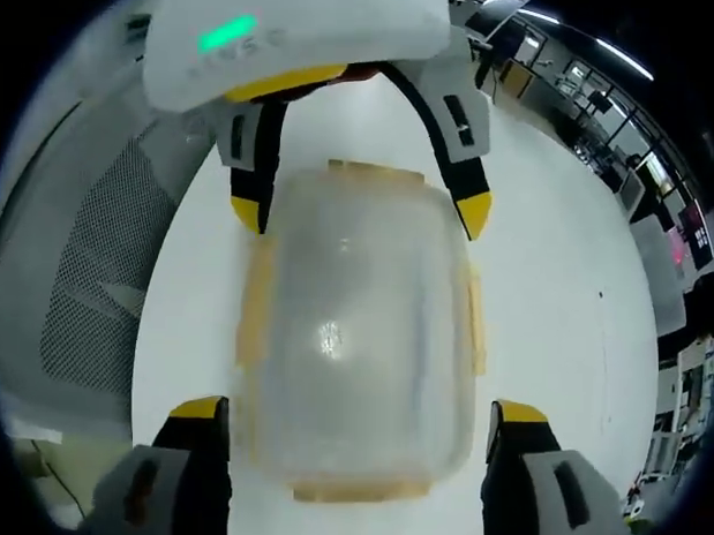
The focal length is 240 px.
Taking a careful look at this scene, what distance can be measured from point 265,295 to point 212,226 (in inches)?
3.44

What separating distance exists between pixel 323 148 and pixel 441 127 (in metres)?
0.192

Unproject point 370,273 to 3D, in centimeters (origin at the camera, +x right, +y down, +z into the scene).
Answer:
(1.1, 0.5, 19.2)

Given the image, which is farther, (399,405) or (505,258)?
(505,258)

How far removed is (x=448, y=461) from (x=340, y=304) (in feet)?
0.504

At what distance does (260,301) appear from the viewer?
0.171m

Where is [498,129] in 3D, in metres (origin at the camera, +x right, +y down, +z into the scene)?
(0.280, -0.279, 0.366)

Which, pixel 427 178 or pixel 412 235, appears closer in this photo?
pixel 412 235

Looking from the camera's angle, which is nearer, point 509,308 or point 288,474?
point 288,474

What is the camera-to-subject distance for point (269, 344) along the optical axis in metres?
0.156

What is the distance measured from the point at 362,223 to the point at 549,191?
1.177ft

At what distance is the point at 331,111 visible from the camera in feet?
0.946

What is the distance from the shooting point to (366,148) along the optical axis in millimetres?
259

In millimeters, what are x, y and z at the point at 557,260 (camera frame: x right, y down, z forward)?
(269, -15, 245)

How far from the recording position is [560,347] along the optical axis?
19.3 centimetres

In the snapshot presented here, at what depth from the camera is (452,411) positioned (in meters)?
0.151

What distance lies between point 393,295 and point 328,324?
0.182 ft

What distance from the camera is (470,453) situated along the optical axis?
0.141 meters

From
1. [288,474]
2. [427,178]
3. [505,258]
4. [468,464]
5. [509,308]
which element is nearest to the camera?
[288,474]

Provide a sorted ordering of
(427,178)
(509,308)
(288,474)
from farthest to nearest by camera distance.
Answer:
(427,178)
(509,308)
(288,474)

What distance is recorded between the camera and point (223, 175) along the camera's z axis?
217 mm

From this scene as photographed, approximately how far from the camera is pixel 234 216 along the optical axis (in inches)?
7.80

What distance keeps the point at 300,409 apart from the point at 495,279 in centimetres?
20.6
